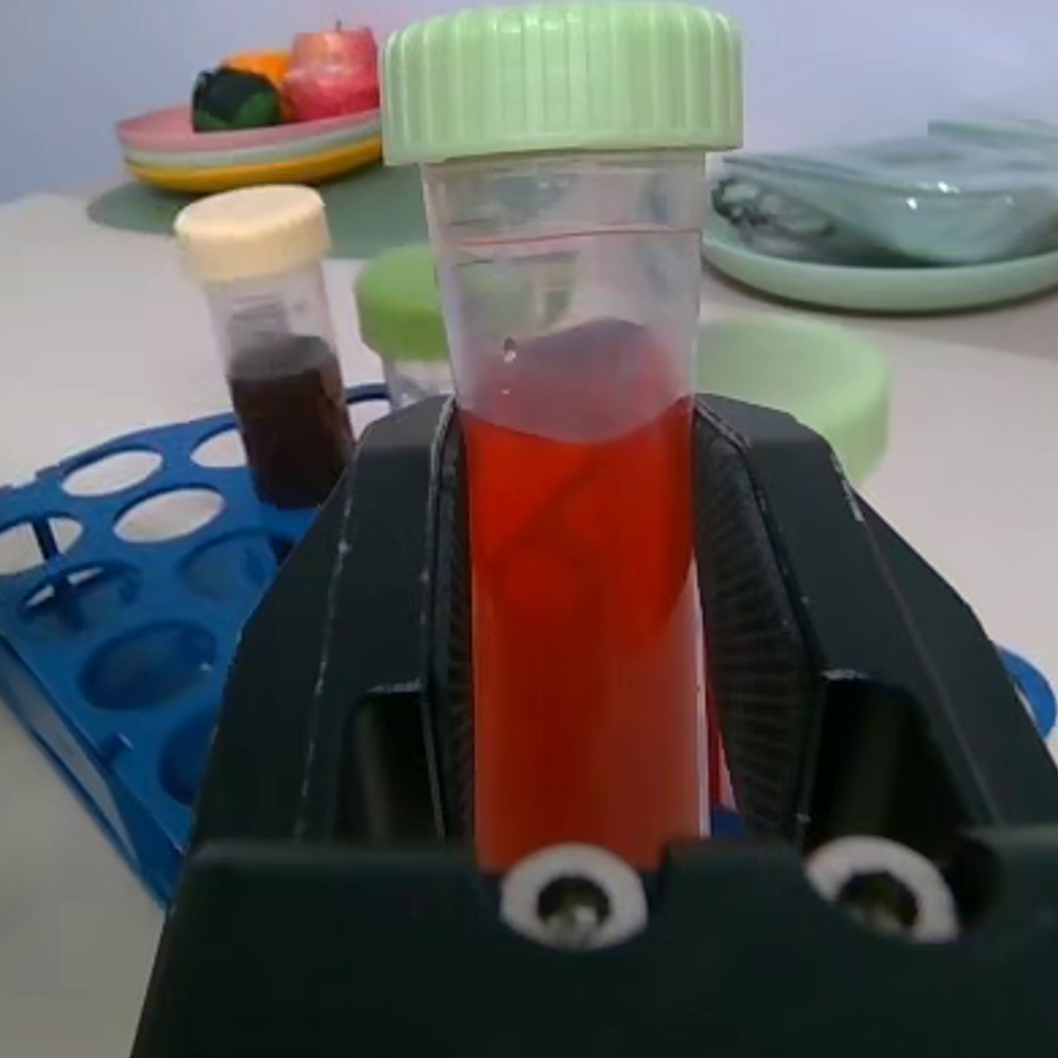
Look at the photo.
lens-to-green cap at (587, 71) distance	8.7cm
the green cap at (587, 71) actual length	3.1cm
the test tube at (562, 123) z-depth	8.7cm
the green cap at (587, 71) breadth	1.2cm
